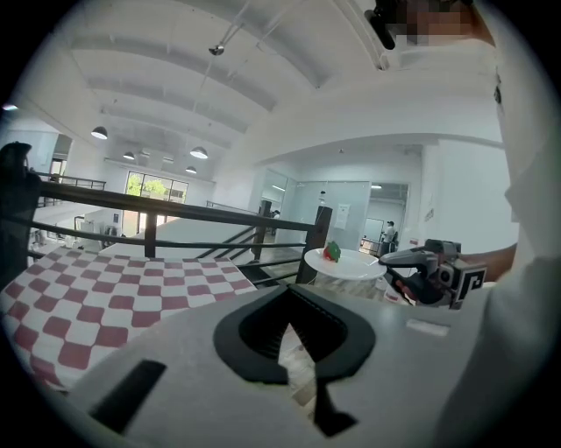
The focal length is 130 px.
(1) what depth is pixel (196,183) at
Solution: 580.6 cm
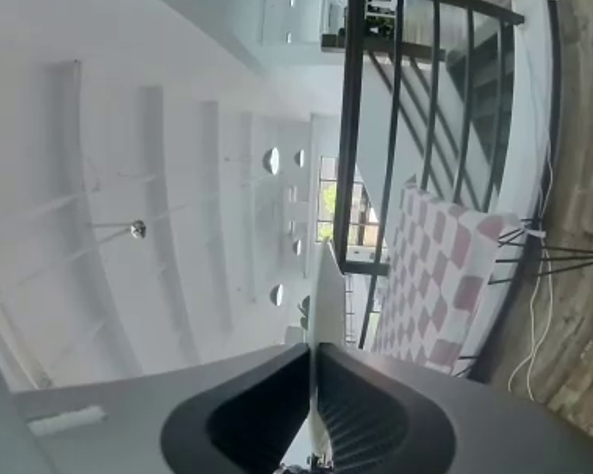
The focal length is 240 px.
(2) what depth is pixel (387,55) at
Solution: 208.9 cm
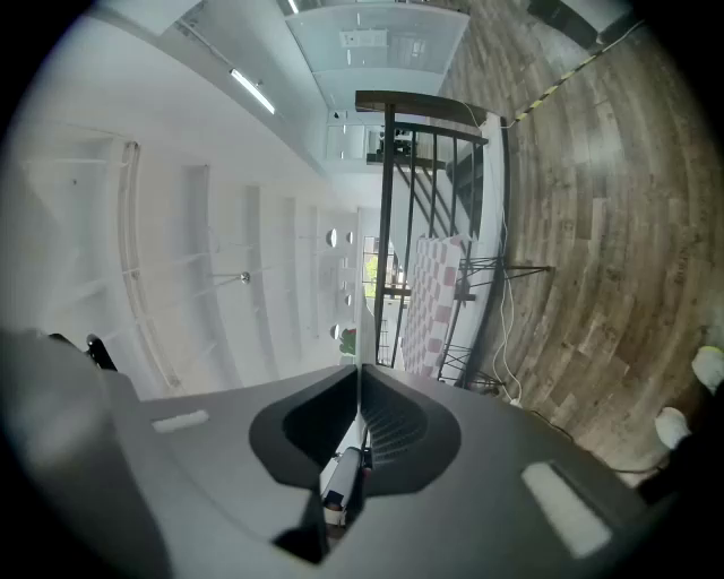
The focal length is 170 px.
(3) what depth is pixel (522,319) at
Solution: 99.3 cm
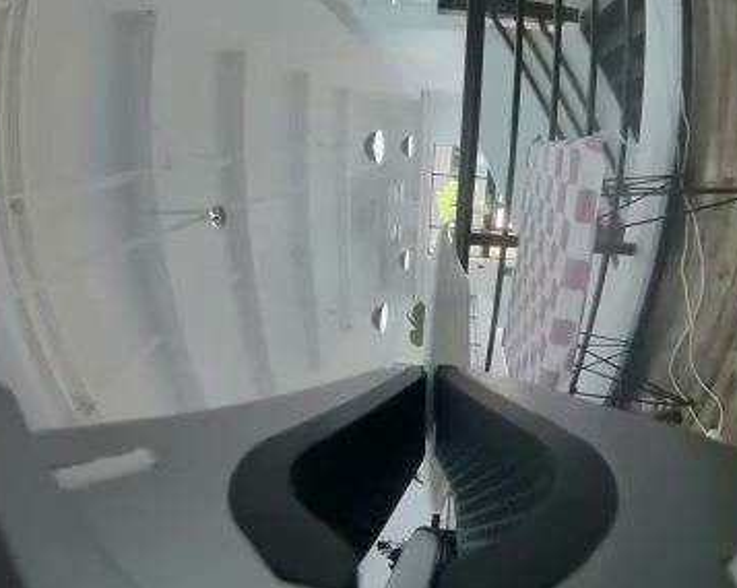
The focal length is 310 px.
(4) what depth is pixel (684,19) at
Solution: 58.6 cm
